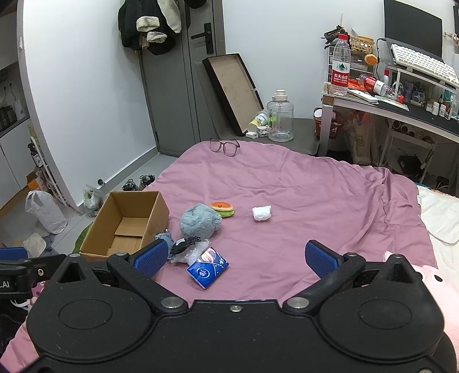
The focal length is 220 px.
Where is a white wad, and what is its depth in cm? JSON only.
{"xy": [262, 213], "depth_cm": 50.4}
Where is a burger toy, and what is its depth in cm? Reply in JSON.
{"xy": [222, 209], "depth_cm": 53.3}
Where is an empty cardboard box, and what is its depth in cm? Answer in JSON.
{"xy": [129, 224], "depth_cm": 53.4}
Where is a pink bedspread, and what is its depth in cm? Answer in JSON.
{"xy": [301, 195], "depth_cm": 58.5}
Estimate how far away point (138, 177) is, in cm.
159.9
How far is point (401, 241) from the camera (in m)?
0.41
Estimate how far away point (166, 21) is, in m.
0.96
